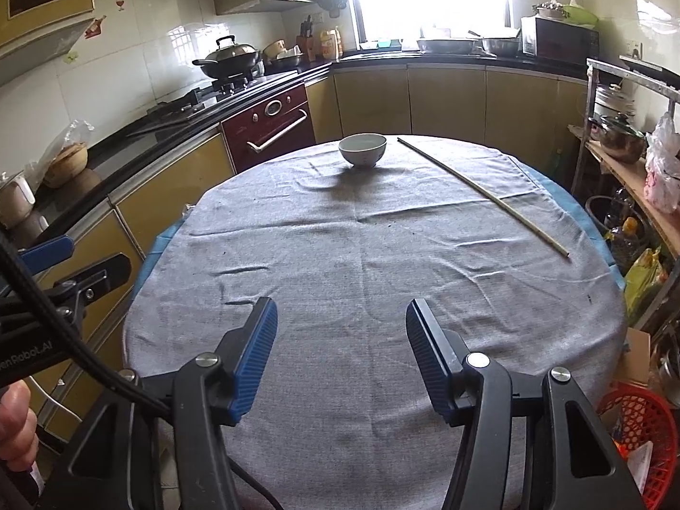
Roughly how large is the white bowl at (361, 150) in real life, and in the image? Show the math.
Real size ≈ 9.9 cm
Edges: (340, 150), (384, 150)
Size in the image = 384 − 340 = 44 px
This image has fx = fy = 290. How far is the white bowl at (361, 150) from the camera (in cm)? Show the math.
Depth = focal length × real size / size in the image = 290 × 9.9 / 44 = 65.2 cm
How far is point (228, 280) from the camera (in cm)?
43.5
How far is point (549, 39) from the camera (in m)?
1.075
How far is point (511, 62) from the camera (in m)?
1.156
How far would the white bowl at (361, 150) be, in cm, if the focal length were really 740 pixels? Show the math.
Depth = focal length × real size / size in the image = 740 × 9.9 / 44 = 166.5 cm
